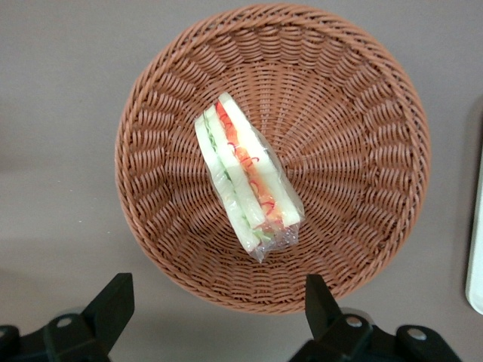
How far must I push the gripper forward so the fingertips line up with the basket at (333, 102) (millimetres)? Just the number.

150

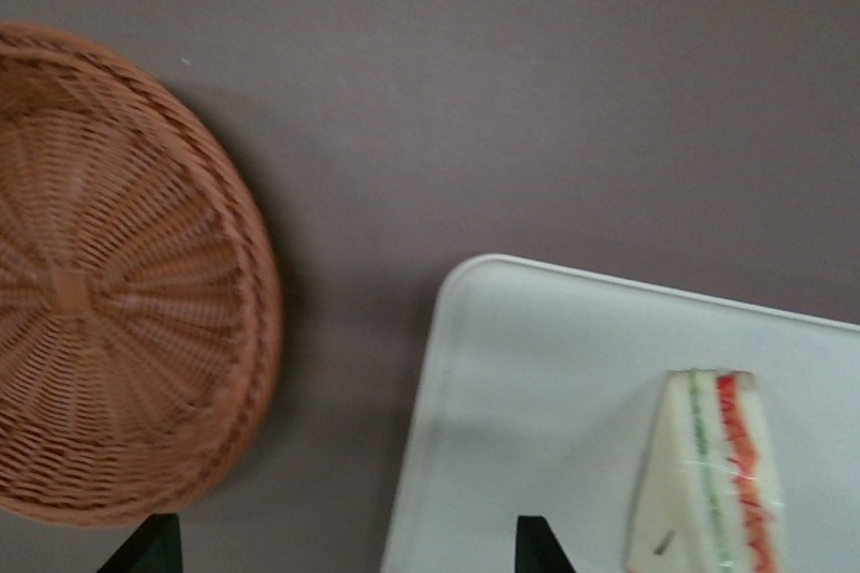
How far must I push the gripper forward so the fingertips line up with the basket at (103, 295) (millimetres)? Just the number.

211

